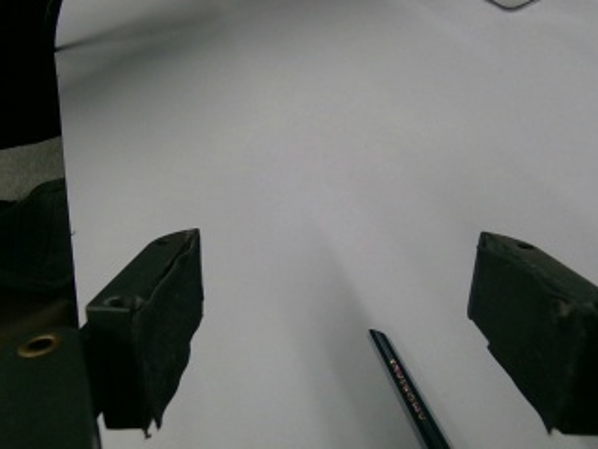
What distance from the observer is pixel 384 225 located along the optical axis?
0.194 m

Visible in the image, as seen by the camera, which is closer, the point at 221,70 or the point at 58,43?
the point at 221,70

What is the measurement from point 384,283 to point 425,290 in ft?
0.057

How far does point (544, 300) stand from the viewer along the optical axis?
0.073 metres

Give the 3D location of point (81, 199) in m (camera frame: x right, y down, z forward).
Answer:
(-0.141, -0.016, 0.261)

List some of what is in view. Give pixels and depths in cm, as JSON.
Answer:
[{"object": "dark pencil", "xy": [406, 388], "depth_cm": 15.0}]

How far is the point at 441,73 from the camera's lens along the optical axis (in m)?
0.245

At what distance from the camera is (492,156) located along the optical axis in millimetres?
201

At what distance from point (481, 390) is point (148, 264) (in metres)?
0.124

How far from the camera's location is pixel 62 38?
1.333 ft

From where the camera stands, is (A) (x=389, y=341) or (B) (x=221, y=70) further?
(B) (x=221, y=70)

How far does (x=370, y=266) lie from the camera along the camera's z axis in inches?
7.21

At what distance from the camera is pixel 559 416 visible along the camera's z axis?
0.228ft

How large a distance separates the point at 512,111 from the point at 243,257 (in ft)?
0.525

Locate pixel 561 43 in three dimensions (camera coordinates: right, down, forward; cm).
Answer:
(15.2, -10.4, 23.4)

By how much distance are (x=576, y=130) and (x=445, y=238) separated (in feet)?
0.290

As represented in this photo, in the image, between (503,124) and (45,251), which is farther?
(45,251)

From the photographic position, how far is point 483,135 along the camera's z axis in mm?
210
